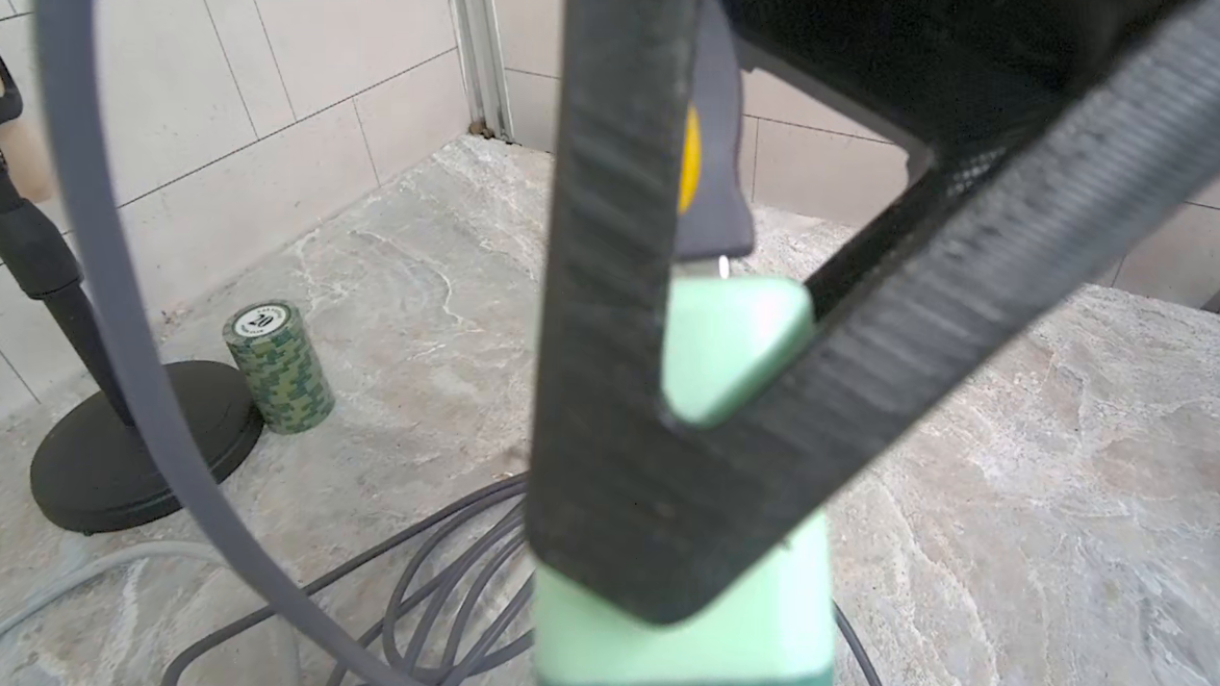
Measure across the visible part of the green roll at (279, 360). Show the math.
Physical span ≈ 7.5 cm
Edges: (251, 305), (312, 426)
Span in the image = √((312 − 251)² + (426 − 305)²) = 136 px
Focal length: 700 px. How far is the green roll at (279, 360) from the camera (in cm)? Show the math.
Depth = focal length × physical span / span in the image = 700 × 7.5 / 136 = 38.6 cm
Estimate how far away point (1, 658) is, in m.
0.313
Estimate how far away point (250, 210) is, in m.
0.562
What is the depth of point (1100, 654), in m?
0.320
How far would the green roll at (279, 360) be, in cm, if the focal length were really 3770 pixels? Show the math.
Depth = focal length × physical span / span in the image = 3770 × 7.5 / 136 = 207.9 cm
